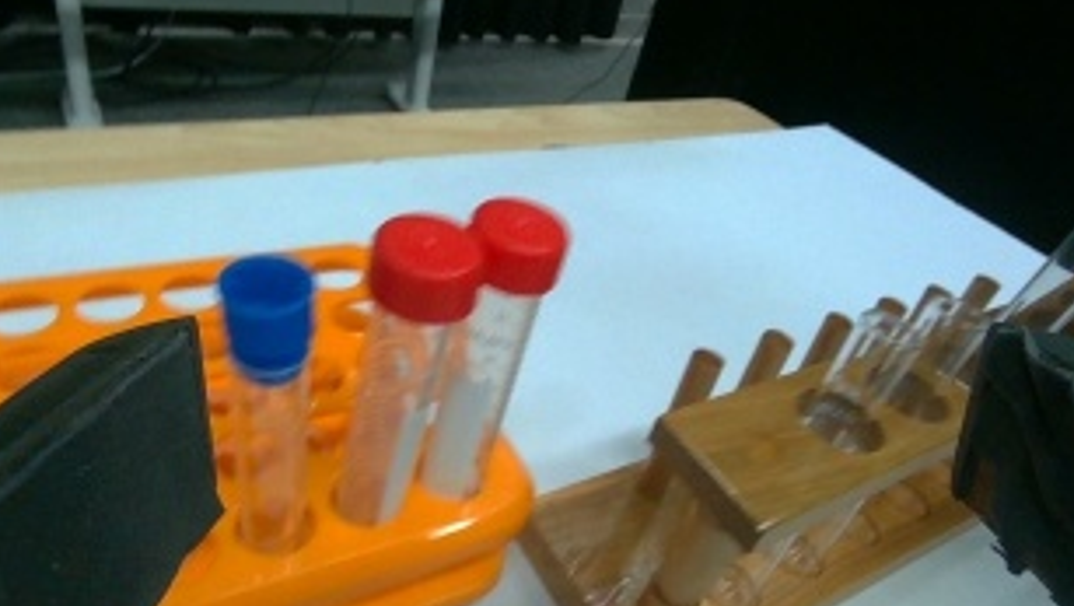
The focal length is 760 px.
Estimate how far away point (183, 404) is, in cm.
7.6
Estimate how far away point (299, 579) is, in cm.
16.5
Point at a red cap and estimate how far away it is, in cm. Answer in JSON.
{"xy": [519, 229], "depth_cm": 15.2}
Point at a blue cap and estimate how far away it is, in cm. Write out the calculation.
Position in the image: (267, 281)
Edge pixels: (267, 257), (267, 383)
Size in the image = 383 − 257 = 126 px
True size ≈ 2.2 cm
Depth = focal length × true size / size in the image = 760 × 2.2 / 126 = 13.3 cm
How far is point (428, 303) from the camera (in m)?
0.132
